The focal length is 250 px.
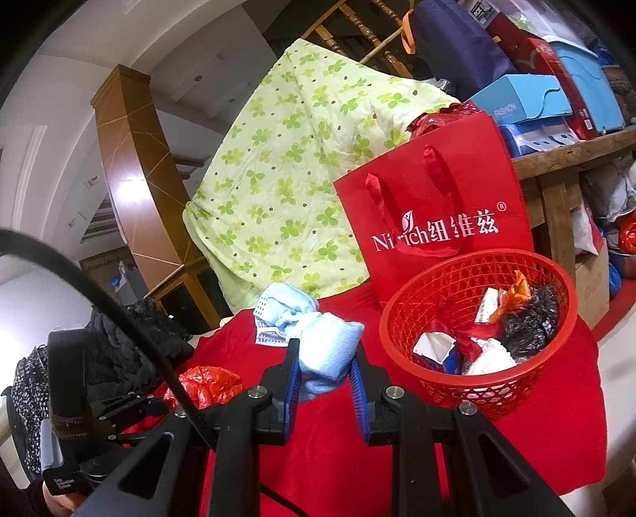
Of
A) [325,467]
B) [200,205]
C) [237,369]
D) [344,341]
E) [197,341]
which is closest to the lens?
[344,341]

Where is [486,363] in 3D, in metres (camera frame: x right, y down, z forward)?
(0.158, 0.080, 0.186)

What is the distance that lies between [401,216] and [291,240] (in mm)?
823

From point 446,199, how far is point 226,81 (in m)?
3.234

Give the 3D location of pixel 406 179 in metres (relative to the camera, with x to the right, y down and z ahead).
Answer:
(0.134, -0.160, 0.350)

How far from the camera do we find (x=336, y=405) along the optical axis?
36.6 cm

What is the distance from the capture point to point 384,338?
0.809 feet

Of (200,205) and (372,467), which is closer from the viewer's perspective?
(372,467)

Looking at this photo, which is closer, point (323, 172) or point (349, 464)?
point (349, 464)

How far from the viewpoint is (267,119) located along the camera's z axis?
1061 millimetres

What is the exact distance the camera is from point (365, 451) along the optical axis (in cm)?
25.2

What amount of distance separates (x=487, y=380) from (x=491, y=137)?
284 mm

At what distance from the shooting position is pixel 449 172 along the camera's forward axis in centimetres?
28.7

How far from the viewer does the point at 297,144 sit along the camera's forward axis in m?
1.067

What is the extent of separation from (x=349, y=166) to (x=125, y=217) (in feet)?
4.318

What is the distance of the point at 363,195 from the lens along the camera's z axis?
17.15 inches

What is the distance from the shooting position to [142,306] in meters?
1.063

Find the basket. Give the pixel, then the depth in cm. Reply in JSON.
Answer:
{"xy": [477, 329], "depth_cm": 25.6}
